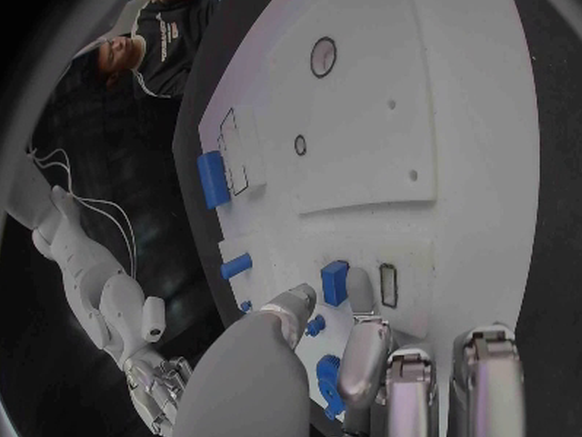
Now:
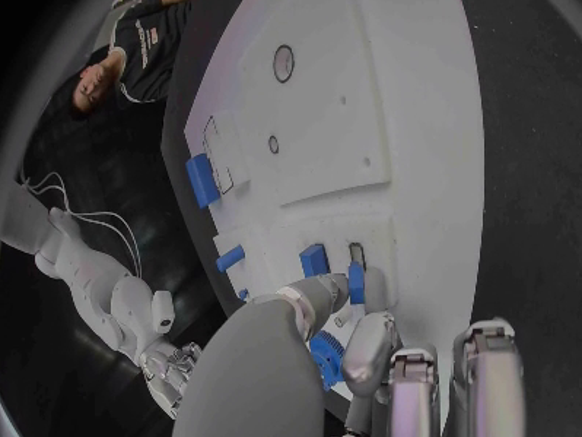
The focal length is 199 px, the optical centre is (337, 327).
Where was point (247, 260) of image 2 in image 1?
[254, 271]
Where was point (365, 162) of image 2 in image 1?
[411, 176]
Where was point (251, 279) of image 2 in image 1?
[256, 292]
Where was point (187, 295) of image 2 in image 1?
[185, 299]
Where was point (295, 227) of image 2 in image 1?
[316, 239]
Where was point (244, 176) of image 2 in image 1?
[261, 178]
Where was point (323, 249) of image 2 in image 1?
[347, 267]
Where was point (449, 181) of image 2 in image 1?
[500, 210]
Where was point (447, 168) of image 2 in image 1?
[498, 196]
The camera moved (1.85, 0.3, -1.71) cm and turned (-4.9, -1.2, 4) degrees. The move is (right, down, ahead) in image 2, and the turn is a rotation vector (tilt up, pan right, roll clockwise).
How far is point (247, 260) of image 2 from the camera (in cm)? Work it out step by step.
Match in image 1: (254, 271)
Lens distortion: too large to triangulate
Depth ≈ 25.9 cm
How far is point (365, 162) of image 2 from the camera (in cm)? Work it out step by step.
Match in image 1: (411, 176)
Lens distortion: too large to triangulate
Depth ≈ 9.5 cm
